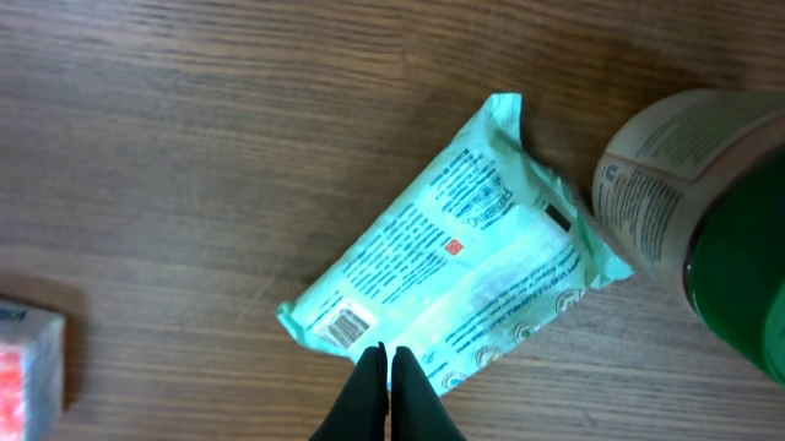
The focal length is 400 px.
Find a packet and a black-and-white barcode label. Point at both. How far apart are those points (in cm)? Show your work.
Packet: pixel (481, 255), depth ≈ 14.4 cm
Black-and-white barcode label: pixel (350, 320), depth ≈ 16.0 cm
Gap across the image ≈ 5.6 cm
Depth gap = 16.0 − 14.4 = 1.6 cm
Straight-line distance = √(gap across the image² + depth gap²) = √(5.6² + 1.6²) = 5.8 cm
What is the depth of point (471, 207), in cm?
14.0
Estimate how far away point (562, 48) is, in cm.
14.0
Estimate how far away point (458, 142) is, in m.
0.143
